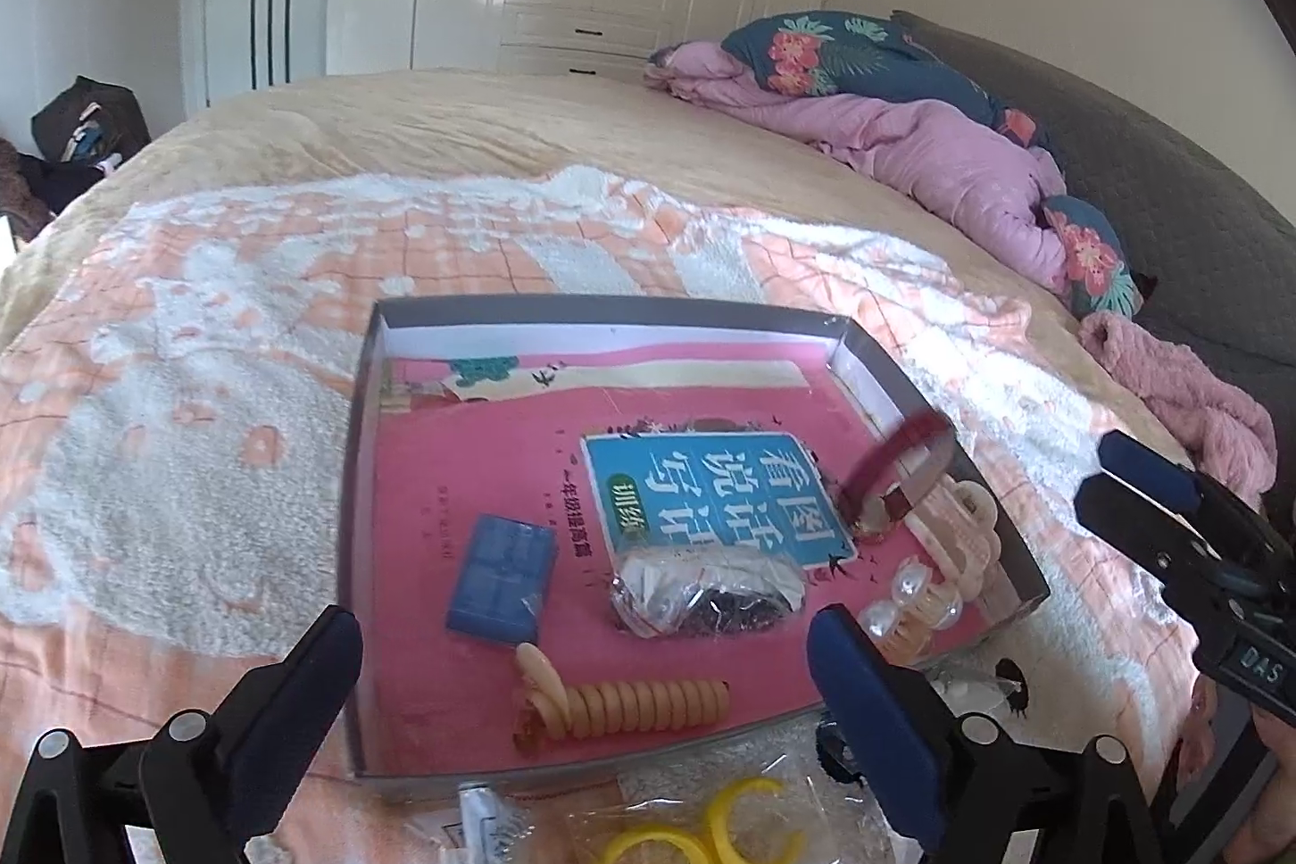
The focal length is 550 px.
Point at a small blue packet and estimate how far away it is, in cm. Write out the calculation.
Pixel: (500, 577)
Edge pixels: (459, 571), (546, 590)
Apparent size = √((546 − 459)² + (590 − 571)²) = 89 px
True size ≈ 3.0 cm
Depth = focal length × true size / apparent size = 550 × 3.0 / 89 = 18.5 cm
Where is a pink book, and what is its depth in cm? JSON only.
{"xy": [440, 475], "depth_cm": 23.4}
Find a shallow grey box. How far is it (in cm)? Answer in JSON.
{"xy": [364, 466], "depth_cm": 21.0}
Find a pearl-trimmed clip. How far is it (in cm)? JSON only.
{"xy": [913, 604], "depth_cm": 18.4}
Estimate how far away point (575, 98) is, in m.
1.020
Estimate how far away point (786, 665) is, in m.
0.195
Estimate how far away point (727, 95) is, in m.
1.204
